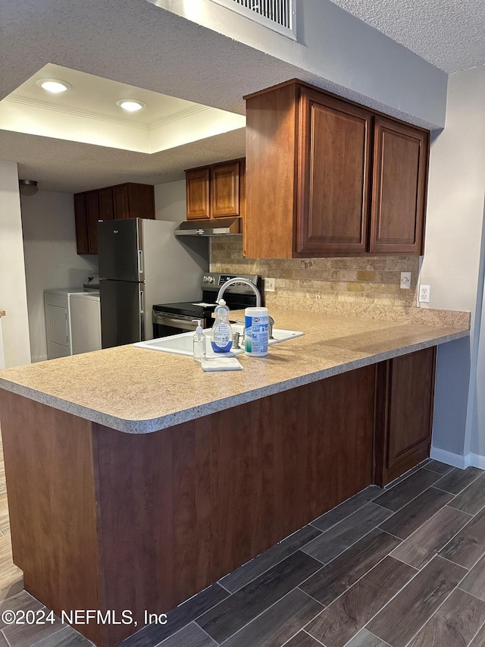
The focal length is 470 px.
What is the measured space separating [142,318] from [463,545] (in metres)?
2.78

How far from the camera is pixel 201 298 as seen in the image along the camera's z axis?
4.27m

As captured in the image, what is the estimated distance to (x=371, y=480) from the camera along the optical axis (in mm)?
2580

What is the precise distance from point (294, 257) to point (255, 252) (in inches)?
8.5

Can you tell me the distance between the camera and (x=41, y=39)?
1547 millimetres

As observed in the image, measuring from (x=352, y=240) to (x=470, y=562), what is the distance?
59.6 inches

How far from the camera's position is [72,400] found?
1.37 meters

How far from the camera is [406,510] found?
2344 millimetres

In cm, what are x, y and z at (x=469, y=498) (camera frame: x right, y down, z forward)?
(119, 92, 245)

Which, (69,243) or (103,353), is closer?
(103,353)

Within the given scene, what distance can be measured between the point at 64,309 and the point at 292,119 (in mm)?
3938

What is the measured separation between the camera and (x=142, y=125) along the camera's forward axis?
3.40 meters

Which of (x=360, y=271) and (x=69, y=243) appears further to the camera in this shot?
(x=69, y=243)

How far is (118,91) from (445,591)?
3.03m

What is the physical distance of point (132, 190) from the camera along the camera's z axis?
471 centimetres

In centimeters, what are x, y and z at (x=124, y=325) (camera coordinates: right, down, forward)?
(-104, 1, 410)

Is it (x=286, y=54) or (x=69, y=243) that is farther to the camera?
(x=69, y=243)

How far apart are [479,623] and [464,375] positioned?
143cm

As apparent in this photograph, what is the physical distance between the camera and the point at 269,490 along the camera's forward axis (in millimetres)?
1984

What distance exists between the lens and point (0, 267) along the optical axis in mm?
3988

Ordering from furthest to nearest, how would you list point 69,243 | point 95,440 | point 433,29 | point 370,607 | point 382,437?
1. point 69,243
2. point 382,437
3. point 433,29
4. point 370,607
5. point 95,440

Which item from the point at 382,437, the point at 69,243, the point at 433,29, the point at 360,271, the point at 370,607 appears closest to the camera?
the point at 370,607

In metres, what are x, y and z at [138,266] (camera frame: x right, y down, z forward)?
(-0.86, -0.47, 3.83)
